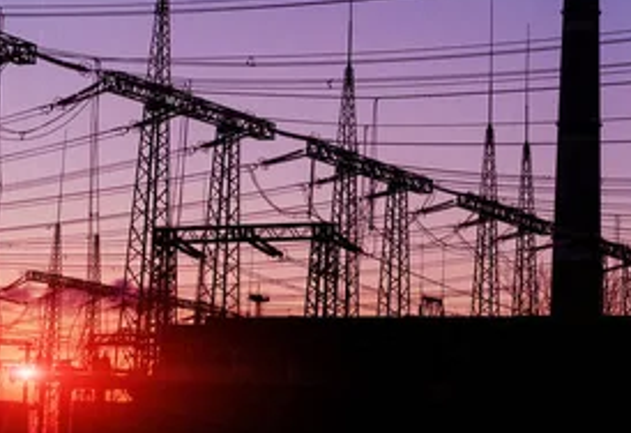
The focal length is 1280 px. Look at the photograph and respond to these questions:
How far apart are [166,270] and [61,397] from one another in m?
13.0

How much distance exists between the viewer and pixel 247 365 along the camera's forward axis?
37983 mm

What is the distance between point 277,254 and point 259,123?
5.78m

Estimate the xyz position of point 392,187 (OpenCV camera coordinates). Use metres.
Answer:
(3.28, -1.23, 55.04)

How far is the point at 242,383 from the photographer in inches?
1485

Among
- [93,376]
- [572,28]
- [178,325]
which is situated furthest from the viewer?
[93,376]

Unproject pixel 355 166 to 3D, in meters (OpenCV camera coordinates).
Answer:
(1.63, -2.01, 52.29)

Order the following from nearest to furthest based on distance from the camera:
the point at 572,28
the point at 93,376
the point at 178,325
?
1. the point at 572,28
2. the point at 178,325
3. the point at 93,376

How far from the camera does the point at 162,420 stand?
1609 inches

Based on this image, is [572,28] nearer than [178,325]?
Yes

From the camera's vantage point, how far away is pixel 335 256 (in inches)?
1756

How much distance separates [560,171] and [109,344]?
23012 millimetres

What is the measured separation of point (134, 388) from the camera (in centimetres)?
4385

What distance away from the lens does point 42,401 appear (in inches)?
2094

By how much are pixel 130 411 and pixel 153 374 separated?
125 inches

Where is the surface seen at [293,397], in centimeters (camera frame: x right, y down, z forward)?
(-61, 494, 3553)

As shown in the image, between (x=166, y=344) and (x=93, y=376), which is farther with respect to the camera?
(x=93, y=376)

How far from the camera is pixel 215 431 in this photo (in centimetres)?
3773

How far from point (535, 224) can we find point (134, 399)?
75.6 ft

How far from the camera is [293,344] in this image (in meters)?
36.7

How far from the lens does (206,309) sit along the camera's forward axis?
46.5m

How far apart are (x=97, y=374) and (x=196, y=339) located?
10.7 metres

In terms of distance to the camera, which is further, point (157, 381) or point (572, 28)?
point (157, 381)
